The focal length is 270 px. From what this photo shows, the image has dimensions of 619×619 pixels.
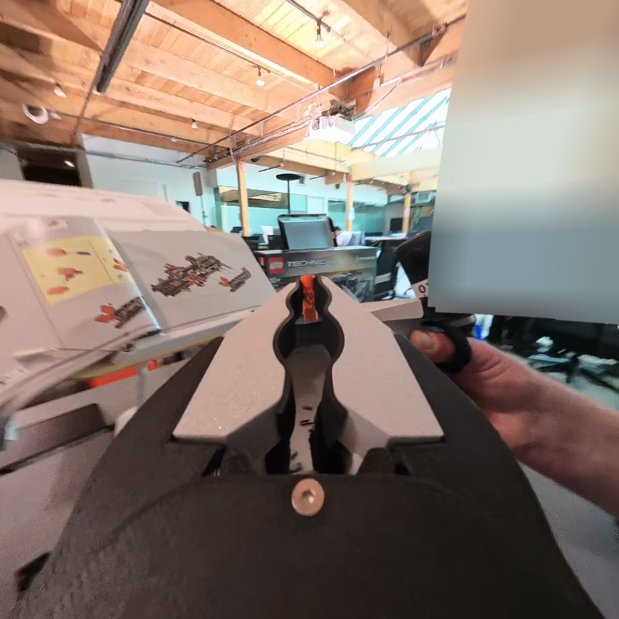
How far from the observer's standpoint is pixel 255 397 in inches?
2.85

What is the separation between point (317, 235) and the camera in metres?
1.015

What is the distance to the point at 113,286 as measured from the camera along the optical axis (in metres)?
0.333

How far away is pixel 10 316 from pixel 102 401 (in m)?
0.289

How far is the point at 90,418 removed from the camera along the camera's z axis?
46.4cm

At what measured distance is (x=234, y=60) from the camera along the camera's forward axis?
3.915m

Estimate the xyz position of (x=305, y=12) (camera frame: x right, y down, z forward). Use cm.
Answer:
(-4.5, -324.7, 296.5)

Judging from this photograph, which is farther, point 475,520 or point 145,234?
point 145,234

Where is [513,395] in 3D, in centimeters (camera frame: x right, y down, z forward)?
(15.9, 6.7, 20.9)

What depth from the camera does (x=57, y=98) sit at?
4451 millimetres

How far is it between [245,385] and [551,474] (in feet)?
0.912

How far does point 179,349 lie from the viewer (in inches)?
14.72

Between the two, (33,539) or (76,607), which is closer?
(76,607)

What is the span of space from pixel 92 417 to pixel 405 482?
1.947ft

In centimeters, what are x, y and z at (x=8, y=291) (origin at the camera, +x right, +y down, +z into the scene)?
(-33.4, -2.0, 29.9)

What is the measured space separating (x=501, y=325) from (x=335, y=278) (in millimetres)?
1936

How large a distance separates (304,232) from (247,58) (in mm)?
4464

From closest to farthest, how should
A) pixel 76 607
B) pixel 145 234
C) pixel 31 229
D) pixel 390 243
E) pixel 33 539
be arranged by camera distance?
pixel 76 607 < pixel 33 539 < pixel 31 229 < pixel 145 234 < pixel 390 243

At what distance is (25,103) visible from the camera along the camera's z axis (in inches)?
173.07

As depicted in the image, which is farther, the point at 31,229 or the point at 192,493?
the point at 31,229

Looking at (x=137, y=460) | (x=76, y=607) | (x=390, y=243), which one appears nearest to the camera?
(x=76, y=607)

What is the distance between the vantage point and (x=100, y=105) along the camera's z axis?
16.073ft

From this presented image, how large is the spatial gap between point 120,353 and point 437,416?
0.355m
